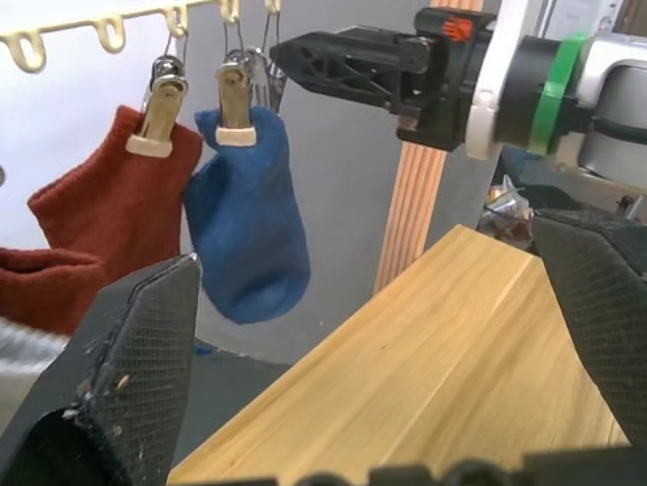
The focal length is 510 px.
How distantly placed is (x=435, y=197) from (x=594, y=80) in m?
0.331

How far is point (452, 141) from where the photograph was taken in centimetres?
24.4

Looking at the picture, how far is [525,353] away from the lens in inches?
19.53

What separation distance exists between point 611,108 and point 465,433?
0.938 feet

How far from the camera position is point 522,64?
0.698ft

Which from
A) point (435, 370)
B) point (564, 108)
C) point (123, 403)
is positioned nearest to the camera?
point (123, 403)

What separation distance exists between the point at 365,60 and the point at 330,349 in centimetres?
29.5

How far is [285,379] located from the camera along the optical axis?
1.396 ft

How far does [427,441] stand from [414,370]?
0.075 meters

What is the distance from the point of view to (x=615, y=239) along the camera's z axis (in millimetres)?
79

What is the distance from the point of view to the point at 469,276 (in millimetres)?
601

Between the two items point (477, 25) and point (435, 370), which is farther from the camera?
point (435, 370)

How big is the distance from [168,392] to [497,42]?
0.653 feet

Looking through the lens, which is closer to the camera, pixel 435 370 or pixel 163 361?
pixel 163 361

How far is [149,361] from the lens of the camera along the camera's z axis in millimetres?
78

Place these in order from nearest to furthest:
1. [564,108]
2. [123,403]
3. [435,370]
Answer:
[123,403] < [564,108] < [435,370]

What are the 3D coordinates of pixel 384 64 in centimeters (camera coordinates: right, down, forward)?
(2.8, -8.0, 22.6)

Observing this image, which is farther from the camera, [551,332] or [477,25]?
[551,332]

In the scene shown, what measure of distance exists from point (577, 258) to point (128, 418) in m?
0.076

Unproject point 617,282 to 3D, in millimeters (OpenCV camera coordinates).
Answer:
(43, 6, 75)

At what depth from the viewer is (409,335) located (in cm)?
49.7

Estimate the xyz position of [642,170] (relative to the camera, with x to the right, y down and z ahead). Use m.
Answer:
(0.130, -0.030, 0.204)

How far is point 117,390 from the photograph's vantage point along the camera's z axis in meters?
0.068
